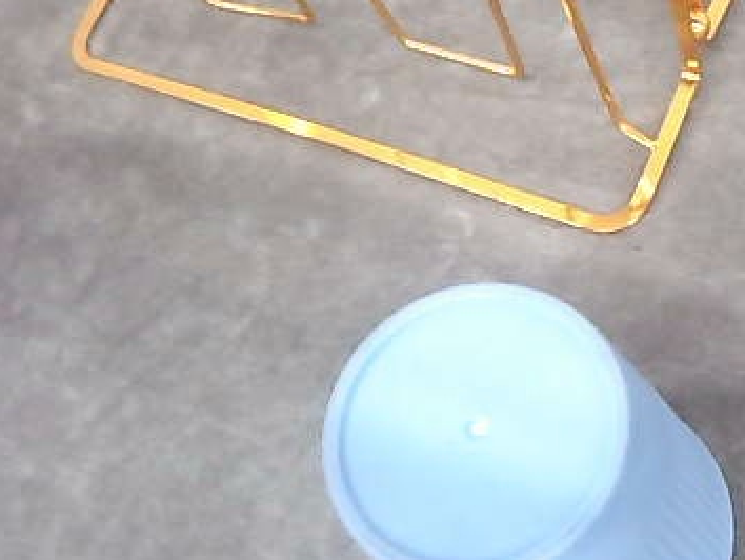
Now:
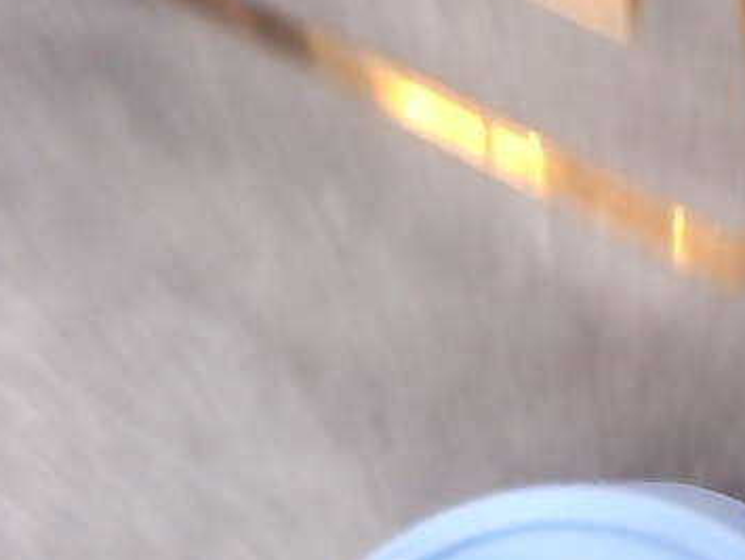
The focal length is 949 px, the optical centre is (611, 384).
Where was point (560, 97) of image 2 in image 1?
[474, 141]
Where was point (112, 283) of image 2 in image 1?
[143, 300]
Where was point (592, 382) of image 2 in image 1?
hidden
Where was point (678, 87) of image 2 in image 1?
[555, 126]
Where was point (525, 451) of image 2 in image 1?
hidden
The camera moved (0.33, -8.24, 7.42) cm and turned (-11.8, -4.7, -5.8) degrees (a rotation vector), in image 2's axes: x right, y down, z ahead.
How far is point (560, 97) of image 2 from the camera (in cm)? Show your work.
In image 1: (474, 141)
Lens distortion: small
Without the rotation = (474, 141) rotated by (11.8, 4.7, 5.8) degrees = (582, -89)
Parallax in y = -89 - 97 = -186 px
Pixels from centre = -89 - 384 = -473 px
Depth = (focal length * move down - pixels from centre * move ahead) / parallax = (949 * (-8.24) - (-473) * 7.42) / (-186) = (-7819.76 - (-3509.66)) / (-186) = -4310.1 / (-186) = 23.2 cm
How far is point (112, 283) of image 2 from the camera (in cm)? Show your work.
In image 1: (143, 300)
Lens distortion: small
Without the rotation = (143, 300) rotated by (11.8, 4.7, 5.8) degrees = (239, 59)
Parallax in y = 59 - 283 = -224 px
Pixels from centre = 59 - 384 = -325 px
Depth = (focal length * move down - pixels from centre * move ahead) / parallax = (949 * (-8.24) - (-325) * 7.42) / (-224) = (-7819.76 - (-2411.5)) / (-224) = -5408.26 / (-224) = 24.1 cm
